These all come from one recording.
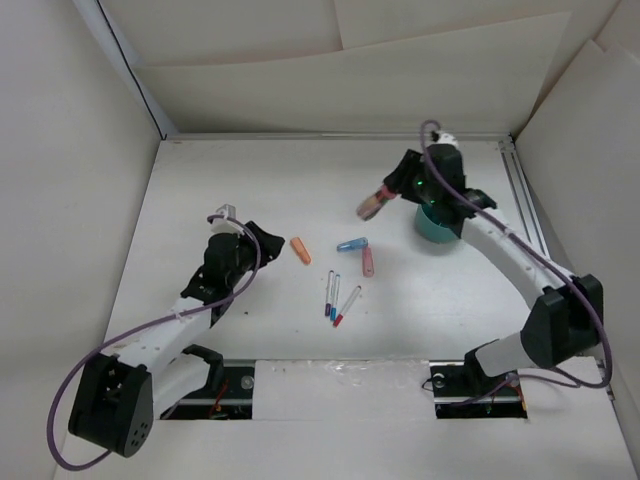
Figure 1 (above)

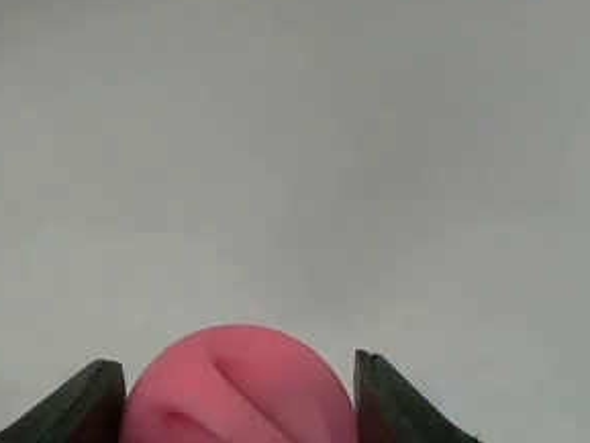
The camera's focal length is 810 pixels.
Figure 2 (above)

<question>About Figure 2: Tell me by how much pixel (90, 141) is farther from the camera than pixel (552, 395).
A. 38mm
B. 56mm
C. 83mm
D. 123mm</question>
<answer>D.</answer>
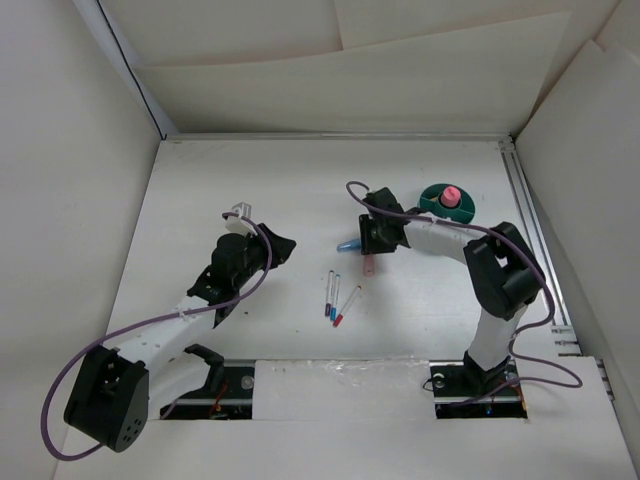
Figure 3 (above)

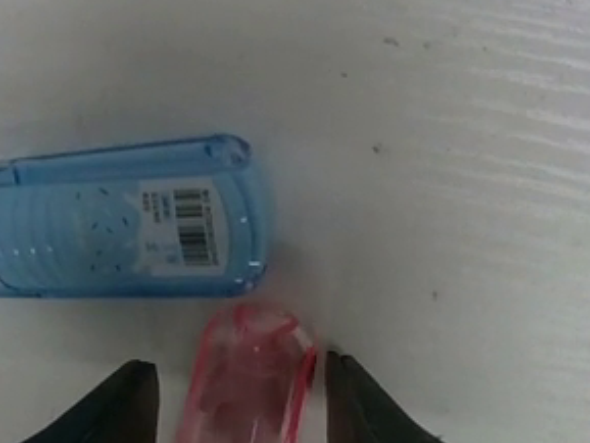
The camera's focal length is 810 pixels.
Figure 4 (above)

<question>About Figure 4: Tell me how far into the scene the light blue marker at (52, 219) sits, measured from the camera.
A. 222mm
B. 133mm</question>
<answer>B.</answer>
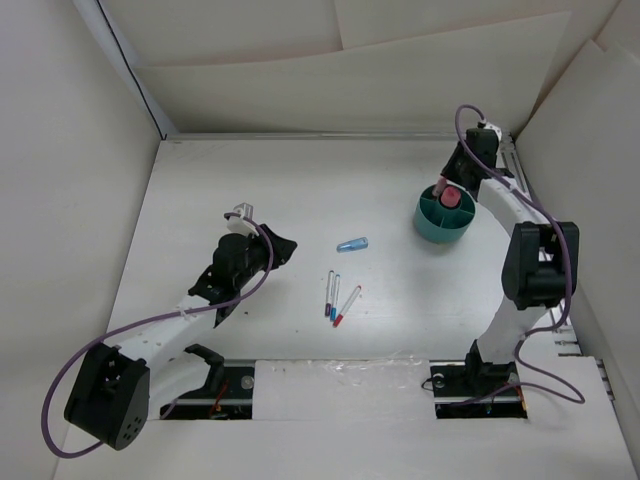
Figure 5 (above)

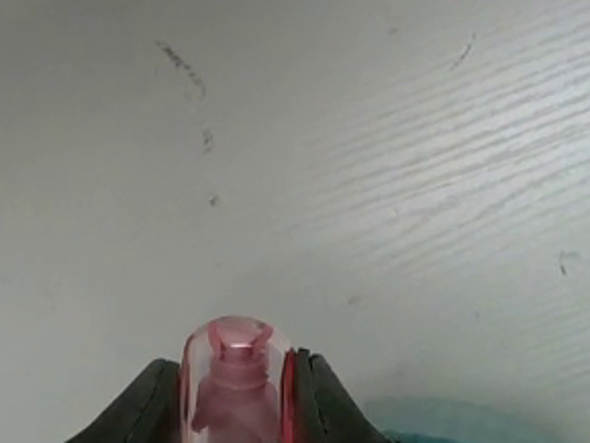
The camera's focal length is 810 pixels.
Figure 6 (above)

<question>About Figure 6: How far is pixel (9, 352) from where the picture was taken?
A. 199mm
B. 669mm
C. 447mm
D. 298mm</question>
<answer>D.</answer>
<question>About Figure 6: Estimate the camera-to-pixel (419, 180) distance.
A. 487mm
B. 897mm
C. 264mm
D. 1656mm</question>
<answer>C.</answer>
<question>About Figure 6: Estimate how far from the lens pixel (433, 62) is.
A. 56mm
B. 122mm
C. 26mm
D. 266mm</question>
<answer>D.</answer>
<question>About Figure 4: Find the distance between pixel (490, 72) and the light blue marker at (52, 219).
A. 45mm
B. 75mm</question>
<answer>B.</answer>
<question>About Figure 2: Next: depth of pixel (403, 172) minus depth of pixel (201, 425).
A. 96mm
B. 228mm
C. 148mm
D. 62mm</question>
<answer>B.</answer>
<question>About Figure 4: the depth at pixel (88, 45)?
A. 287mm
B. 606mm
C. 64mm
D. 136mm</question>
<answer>D.</answer>
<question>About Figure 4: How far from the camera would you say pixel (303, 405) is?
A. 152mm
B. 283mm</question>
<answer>A.</answer>
